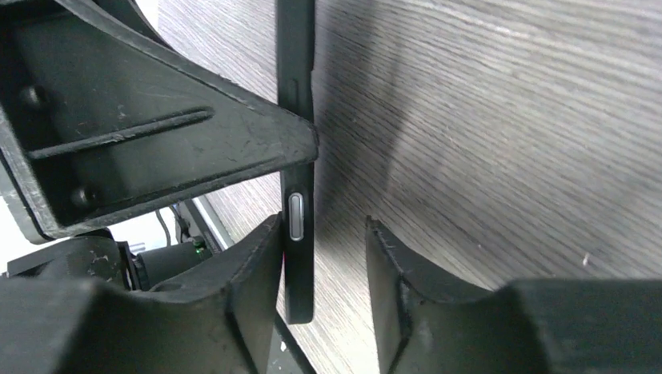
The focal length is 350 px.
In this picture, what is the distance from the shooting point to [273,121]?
115mm

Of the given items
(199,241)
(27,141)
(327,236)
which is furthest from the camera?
(199,241)

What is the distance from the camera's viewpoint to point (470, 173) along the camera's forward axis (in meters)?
0.126

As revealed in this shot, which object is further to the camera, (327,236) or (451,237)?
(327,236)

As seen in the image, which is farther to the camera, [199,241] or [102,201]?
[199,241]

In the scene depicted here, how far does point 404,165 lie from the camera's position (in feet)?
0.490

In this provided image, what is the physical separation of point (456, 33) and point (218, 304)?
0.384ft

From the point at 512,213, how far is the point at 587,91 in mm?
42

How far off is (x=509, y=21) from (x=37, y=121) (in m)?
0.143

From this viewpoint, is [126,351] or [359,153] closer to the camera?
[126,351]

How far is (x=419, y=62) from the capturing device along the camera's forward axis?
0.448 feet

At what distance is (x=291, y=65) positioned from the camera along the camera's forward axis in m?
0.114

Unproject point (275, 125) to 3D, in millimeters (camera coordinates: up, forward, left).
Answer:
(21, 115, 18)

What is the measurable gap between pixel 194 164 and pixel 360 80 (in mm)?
88

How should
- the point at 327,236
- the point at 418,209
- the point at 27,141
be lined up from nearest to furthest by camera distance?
the point at 27,141 → the point at 418,209 → the point at 327,236

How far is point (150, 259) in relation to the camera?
0.320 metres

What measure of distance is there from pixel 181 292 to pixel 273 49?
0.610 feet

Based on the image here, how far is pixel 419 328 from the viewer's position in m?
0.060

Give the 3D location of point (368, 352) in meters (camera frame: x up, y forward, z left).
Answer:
(-0.089, 0.186, -0.020)

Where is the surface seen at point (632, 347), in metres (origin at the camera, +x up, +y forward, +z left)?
(-0.014, 0.031, -0.027)

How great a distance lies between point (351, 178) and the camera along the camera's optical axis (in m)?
0.177

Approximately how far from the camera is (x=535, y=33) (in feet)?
0.338

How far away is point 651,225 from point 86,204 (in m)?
0.157
